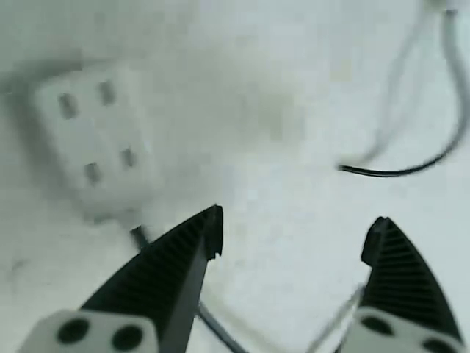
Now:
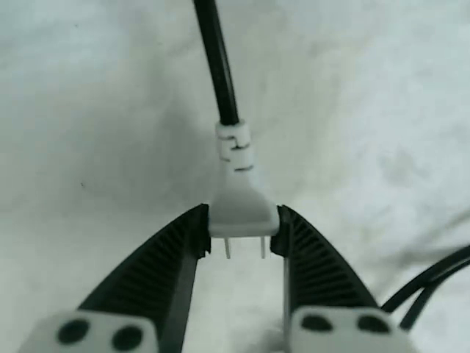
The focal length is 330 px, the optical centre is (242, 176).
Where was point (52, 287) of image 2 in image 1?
out of view
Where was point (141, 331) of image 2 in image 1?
on the gripper
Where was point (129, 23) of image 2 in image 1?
out of view
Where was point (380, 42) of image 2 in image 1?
out of view
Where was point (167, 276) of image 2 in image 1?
on the gripper
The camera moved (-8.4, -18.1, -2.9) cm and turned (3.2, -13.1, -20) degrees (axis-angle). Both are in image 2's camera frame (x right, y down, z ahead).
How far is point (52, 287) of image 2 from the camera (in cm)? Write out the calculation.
In image 1: out of view, so can't triangulate
Estimated depth ≈ 13.2 cm
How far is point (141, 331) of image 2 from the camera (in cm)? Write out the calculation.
In image 1: it moves with the camera, so can't triangulate
Estimated depth ≈ 7.6 cm
